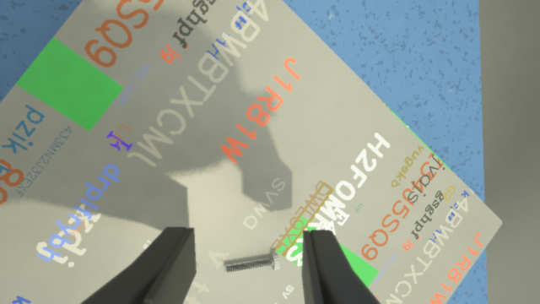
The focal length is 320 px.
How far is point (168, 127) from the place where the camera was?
12.4 centimetres

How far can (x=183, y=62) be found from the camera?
12.2cm

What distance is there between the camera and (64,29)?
10.9cm

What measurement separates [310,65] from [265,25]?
0.025 meters

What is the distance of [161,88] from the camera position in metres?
0.121

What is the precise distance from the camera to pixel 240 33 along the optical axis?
12.6cm

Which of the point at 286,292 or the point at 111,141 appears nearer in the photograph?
the point at 111,141

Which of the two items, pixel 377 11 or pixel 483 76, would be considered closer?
pixel 377 11

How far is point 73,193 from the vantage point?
11.9 centimetres

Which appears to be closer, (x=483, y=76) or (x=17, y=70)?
(x=17, y=70)

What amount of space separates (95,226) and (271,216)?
0.232 ft

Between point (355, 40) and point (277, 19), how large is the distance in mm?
60

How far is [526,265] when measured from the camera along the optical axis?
243 mm

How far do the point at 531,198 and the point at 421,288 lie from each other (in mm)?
126

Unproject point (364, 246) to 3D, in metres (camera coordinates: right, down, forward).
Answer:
(0.048, 0.048, 0.161)

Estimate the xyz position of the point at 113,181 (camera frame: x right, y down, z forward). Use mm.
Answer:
(-60, 11, 122)

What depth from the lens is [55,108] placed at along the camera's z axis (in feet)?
0.368
